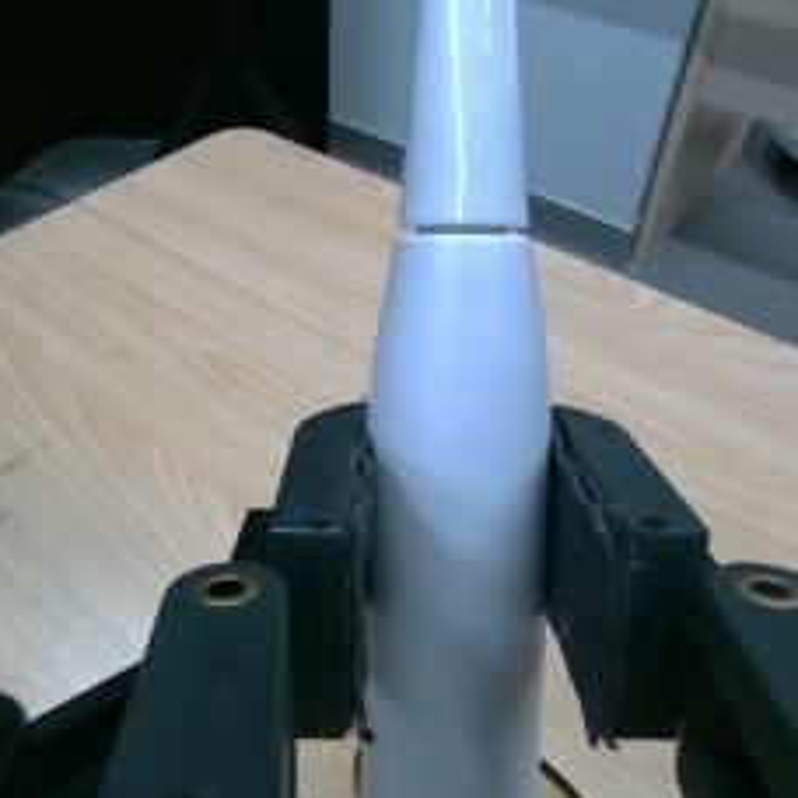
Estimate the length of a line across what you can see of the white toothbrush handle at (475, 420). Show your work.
Real size ≈ 2.2 cm
Opposite edges: (368, 418), (547, 422)
Apparent size = √((547 - 368)² + (422 - 418)²) = 179 px
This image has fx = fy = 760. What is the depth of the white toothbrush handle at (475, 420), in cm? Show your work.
Depth = focal length × real size / apparent size = 760 × 2.2 / 179 = 9.3 cm
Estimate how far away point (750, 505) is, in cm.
29.5
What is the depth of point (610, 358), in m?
0.352
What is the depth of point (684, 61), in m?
1.173
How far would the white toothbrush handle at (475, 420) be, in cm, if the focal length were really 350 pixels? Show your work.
Depth = focal length × real size / apparent size = 350 × 2.2 / 179 = 4.3 cm
